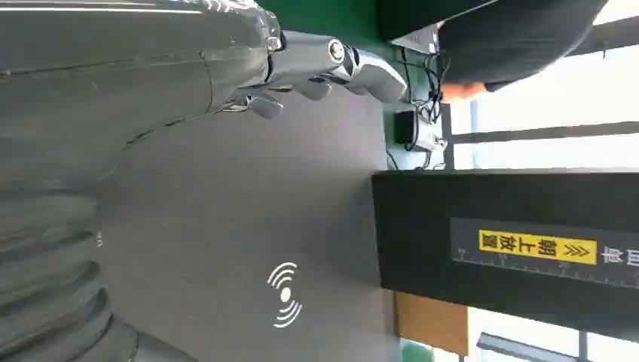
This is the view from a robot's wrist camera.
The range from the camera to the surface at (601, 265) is 25.3 centimetres.
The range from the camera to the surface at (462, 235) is 30.6 centimetres.
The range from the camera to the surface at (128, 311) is 15.8 centimetres.
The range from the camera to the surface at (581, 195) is 25.5 centimetres.
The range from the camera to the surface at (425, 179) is 32.0 centimetres.
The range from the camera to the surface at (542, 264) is 27.4 centimetres.
